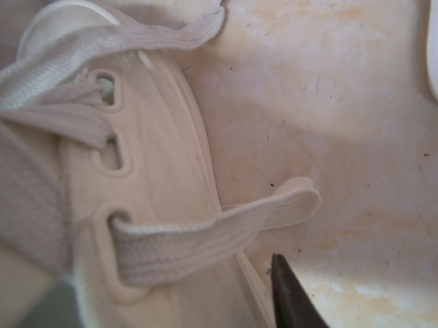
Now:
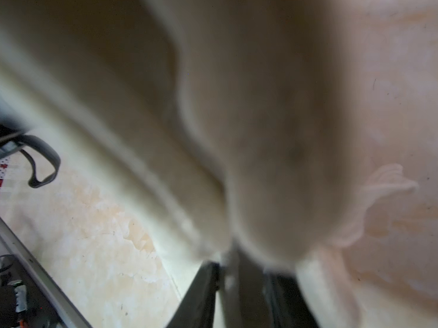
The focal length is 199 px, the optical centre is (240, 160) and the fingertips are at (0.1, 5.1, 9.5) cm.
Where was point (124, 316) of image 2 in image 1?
out of view
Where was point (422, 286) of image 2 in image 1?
[366, 288]
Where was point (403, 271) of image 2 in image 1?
[351, 277]
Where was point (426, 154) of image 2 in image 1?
[366, 161]
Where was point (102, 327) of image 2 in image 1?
out of view
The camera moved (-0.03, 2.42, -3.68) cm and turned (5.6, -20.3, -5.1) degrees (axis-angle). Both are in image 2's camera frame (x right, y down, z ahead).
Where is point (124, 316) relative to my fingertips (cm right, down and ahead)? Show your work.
Same point in image 1: out of view, so can't triangulate
Depth ≈ 22.4 cm
Right of the camera ≈ -13.1 cm
Down from the camera ≈ 16.5 cm
Offset = (right, down, depth) − fingertips = (-13.1, 16.5, 22.4) − (0.1, 5.1, 9.5) = (-13.2, 11.4, 12.9) cm
Between the fingers? no
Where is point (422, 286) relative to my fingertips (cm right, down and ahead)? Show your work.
Same point in image 1: (366, 288)
Lens distortion: small
With the camera's turn undone = (366, 288) rotated by (-5.6, 20.3, 5.1) degrees = (501, 399)
Disparity in y = 399 − 286 = 113 px
Pixels from centre = 399 − 160 = 239 px
Depth = (focal length × move down − pixels from centre × move ahead) / disparity = (199 × 2.42 − 239 × (-3.68)) / 113 = (481.58 − (-879.52)) / 113 = 1361.1 / 113 = 12.0 cm
Right of the camera ≈ 11.0 cm
Down from the camera ≈ 7.1 cm
Offset = (right, down, depth) − fingertips = (11.0, 7.1, 12.0) − (0.1, 5.1, 9.5) = (10.9, 2.0, 2.5) cm
Between the fingers? no
